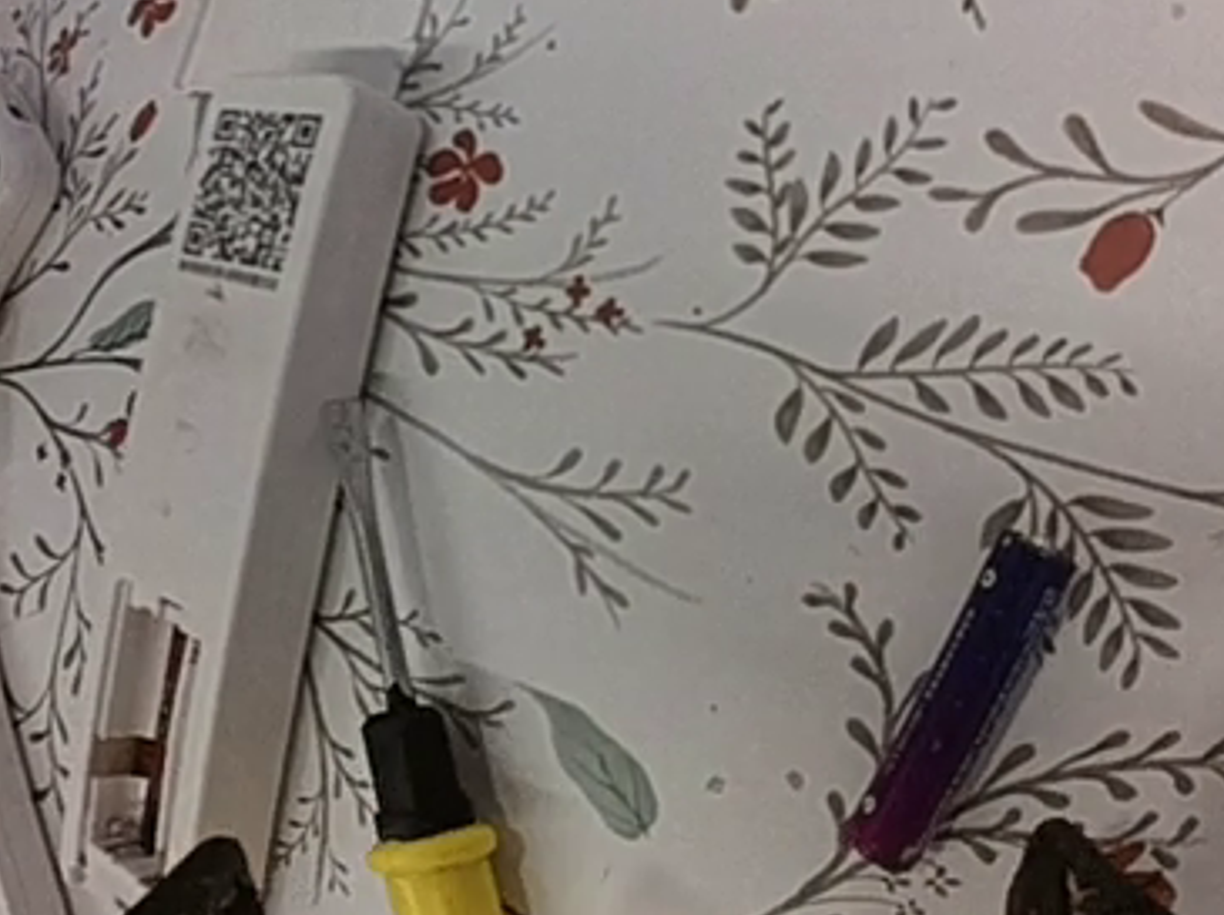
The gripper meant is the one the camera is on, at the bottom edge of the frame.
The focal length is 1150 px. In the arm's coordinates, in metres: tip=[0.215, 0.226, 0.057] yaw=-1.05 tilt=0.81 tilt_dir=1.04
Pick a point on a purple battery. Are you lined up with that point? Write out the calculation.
Purple battery: at (960, 715)
Going straight down, the gripper lands at: (818, 794)
Gap right in the picture: about 0.022 m
Gap up in the picture: about 0.012 m
Picture right, in the arm's axes = (cos(yaw), sin(yaw)) = (cos(-1.05), sin(-1.05)) = (0.498, -0.867)
Picture up, in the arm's axes = (-sin(yaw), cos(yaw)) = (0.867, 0.498)
Move = gap right * picture right + gap up * picture up = 0.022 * (0.498, -0.867) + 0.012 * (0.867, 0.498) = (0.021, -0.013) m
Target = tip + move = (0.215, 0.226) + (0.021, -0.013) = (0.236, 0.213) m
Distance to move = sqrt(0.021^2 + (-0.013)^2) = 0.025 m
Lined up (within 0.02 m)? 0.025 >= 0.02, so no
